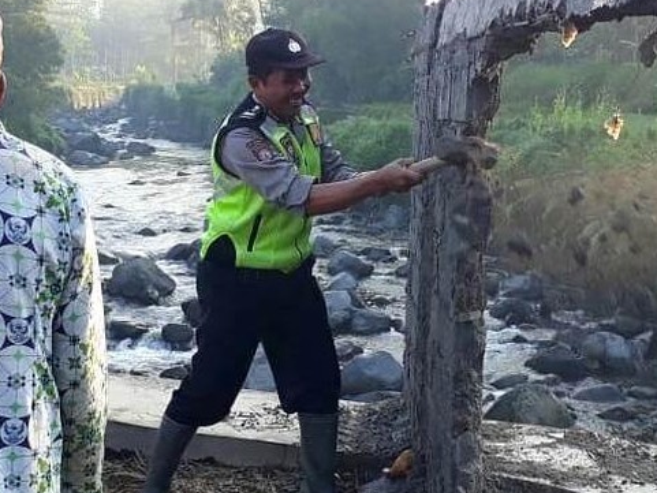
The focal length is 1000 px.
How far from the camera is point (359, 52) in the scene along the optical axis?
1250 inches

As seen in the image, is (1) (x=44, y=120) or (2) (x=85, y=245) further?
(1) (x=44, y=120)

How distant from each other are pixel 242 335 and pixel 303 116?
820 millimetres

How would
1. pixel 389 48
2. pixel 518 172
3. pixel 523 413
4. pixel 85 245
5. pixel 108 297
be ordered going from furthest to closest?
1. pixel 389 48
2. pixel 518 172
3. pixel 108 297
4. pixel 523 413
5. pixel 85 245

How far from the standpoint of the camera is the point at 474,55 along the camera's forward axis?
3.36 m

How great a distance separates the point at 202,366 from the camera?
3640mm

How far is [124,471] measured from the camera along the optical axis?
4.26 meters

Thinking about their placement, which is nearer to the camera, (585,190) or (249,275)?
(249,275)

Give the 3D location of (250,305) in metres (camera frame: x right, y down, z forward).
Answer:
(-0.28, 0.21, 3.58)

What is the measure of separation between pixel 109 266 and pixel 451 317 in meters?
12.0

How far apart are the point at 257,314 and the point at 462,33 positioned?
124 cm

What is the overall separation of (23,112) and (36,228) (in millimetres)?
30369

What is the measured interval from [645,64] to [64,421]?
180 centimetres

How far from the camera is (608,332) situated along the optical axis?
11.6 meters

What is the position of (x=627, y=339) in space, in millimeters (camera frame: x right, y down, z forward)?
(3337, 1039, 11460)

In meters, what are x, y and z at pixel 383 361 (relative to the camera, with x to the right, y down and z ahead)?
(0.48, 1.01, 8.89)

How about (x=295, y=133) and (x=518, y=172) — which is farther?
(x=518, y=172)

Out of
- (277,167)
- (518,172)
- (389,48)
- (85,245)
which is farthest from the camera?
(389,48)

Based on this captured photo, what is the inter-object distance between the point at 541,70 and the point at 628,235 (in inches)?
471

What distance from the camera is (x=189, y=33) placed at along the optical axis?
74328mm

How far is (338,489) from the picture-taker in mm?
4165

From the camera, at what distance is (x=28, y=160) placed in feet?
6.01

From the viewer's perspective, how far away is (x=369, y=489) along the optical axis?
4.10m
